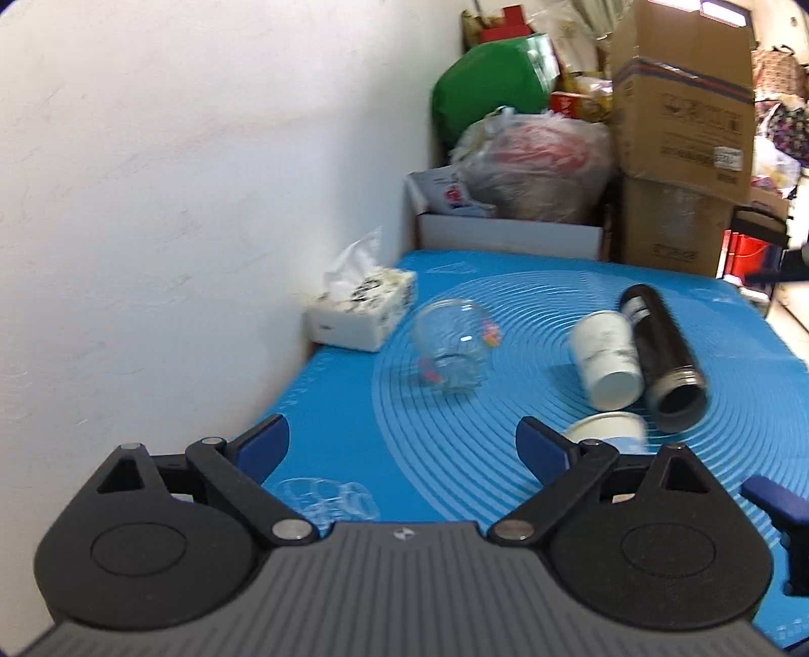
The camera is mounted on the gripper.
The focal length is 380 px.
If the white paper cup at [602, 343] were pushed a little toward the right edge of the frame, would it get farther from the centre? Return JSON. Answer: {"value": "yes"}
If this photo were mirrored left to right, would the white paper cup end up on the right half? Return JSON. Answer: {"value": "no"}
